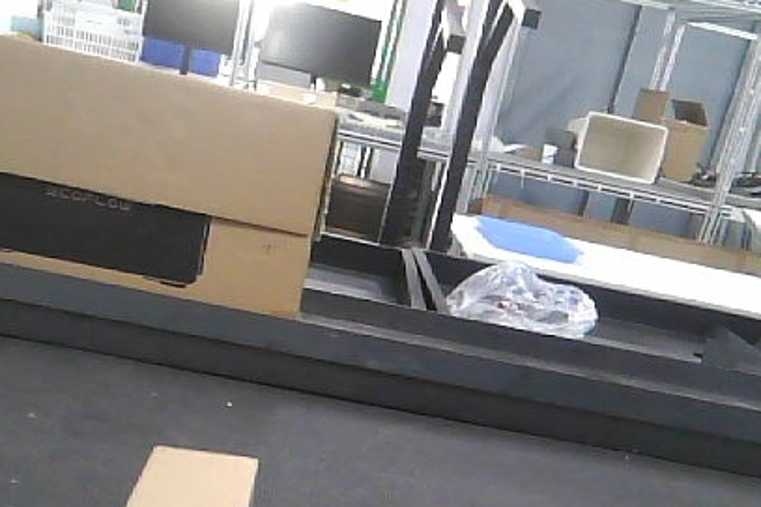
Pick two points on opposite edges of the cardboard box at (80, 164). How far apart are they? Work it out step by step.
Real span ≈ 21.9 cm
Edge pixels: (58, 271), (102, 60)
Apparent span = √((102 − 58)² + (271 − 60)²) = 216 px
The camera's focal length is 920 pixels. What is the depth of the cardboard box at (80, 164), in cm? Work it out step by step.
Distance from the camera = focal length × real span / apparent span = 920 × 21.9 / 216 = 93.3 cm
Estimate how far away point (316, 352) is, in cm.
98.9
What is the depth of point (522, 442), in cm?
100.6
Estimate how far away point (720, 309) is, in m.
2.13
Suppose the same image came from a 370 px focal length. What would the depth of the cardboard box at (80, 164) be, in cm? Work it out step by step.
Distance from the camera = focal length × real span / apparent span = 370 × 21.9 / 216 = 37.5 cm
